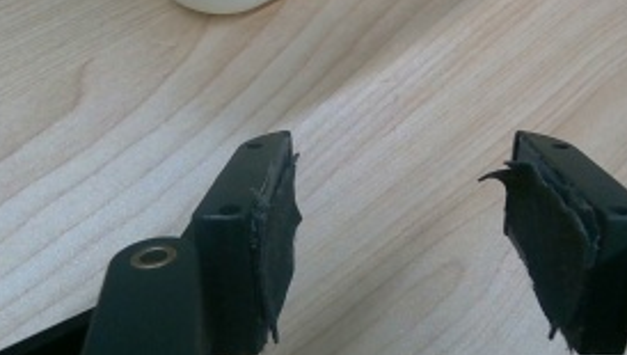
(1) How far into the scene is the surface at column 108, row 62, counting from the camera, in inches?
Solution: ~6.9 in
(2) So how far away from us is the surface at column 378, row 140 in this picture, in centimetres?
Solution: ~16.7 cm
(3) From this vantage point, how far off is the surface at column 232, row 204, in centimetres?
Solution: ~8.3 cm
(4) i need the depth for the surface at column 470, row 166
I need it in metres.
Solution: ~0.164 m
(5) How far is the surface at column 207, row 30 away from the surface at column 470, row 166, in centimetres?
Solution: ~10.4 cm
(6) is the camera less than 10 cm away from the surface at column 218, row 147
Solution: no
